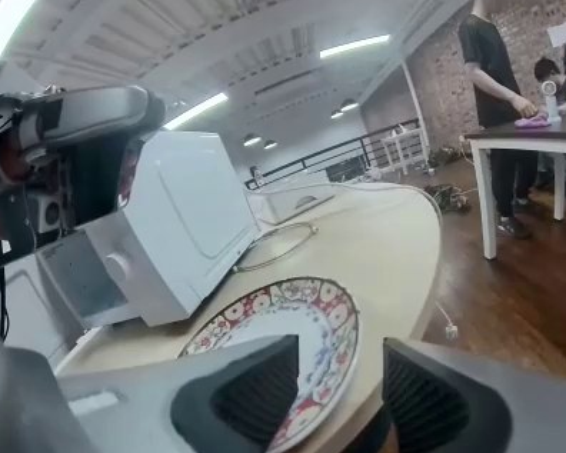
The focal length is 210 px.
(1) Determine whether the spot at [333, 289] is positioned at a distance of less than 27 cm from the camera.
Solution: yep
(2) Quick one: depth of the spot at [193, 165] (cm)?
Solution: Maybe 33.1 cm.
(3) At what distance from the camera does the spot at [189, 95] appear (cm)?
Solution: It's about 357.2 cm away.
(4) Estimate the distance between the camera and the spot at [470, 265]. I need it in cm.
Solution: The spot at [470, 265] sits about 88.5 cm away.
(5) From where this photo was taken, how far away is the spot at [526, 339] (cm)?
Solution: 41.1 cm.
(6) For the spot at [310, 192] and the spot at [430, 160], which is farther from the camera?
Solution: It's the spot at [430, 160].
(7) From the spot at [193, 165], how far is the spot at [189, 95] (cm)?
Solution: Just about 424.6 cm.
